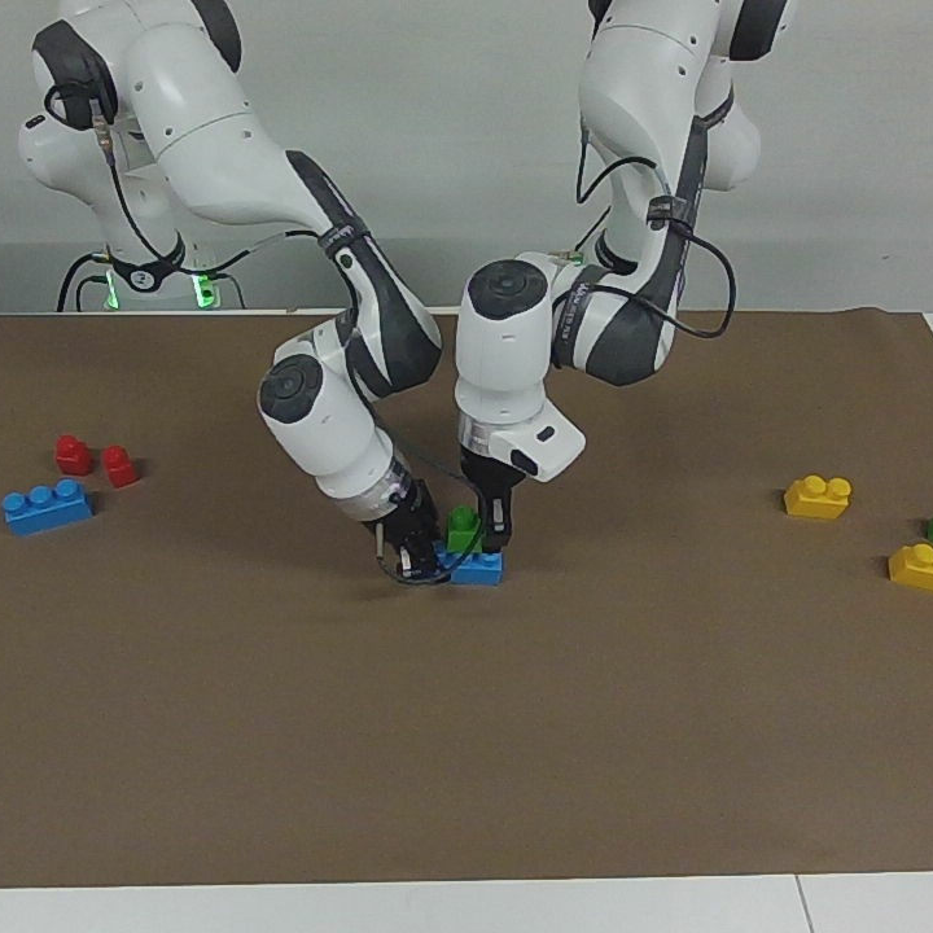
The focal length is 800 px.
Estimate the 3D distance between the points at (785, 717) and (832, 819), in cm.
10.7
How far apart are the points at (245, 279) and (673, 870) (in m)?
1.605
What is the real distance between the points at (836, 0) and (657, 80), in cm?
111.7
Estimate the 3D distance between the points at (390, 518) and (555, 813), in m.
0.348
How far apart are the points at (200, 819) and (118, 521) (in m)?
0.386
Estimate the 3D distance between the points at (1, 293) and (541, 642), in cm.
169.6
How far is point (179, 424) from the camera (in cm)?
110.8
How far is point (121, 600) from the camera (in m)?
0.951
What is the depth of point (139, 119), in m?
0.780
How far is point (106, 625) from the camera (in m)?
0.931
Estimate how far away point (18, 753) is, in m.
0.847
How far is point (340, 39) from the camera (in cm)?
152.8
